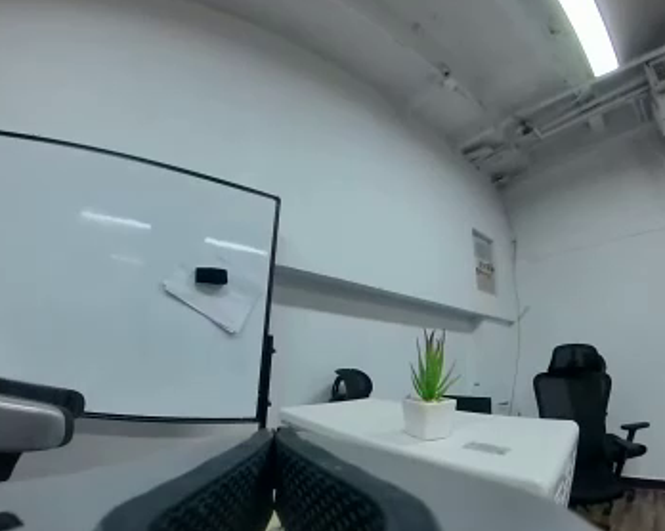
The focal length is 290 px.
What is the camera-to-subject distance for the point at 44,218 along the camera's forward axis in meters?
0.624

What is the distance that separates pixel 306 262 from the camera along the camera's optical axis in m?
1.354

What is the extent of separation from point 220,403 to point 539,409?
1884mm

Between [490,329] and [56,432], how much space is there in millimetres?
2873

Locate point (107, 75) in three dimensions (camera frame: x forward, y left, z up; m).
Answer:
(0.943, 0.968, 0.896)

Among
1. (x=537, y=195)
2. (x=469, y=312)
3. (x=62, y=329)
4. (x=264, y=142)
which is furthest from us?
(x=537, y=195)

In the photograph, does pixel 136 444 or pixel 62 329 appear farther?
pixel 136 444

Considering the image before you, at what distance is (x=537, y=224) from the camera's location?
2739 millimetres

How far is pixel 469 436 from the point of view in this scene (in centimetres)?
31.8

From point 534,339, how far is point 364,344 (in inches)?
78.08

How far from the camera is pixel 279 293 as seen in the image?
1402mm

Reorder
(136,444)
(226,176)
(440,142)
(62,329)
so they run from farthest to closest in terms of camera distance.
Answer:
(440,142) > (226,176) > (136,444) > (62,329)

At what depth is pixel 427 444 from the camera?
0.969ft

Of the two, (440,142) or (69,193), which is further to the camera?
(440,142)

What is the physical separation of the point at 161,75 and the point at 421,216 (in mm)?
1772

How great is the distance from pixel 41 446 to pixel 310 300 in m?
1.414

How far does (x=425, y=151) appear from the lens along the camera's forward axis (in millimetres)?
2277

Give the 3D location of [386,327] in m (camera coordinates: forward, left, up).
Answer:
(1.793, -0.346, -0.384)

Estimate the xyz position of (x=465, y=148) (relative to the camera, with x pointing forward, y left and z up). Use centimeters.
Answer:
(263.4, -128.3, 111.7)

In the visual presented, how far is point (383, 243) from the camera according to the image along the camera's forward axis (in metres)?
1.707

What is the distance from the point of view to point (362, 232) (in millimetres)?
1623

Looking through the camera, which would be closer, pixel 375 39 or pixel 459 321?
pixel 375 39

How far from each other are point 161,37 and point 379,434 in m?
1.875
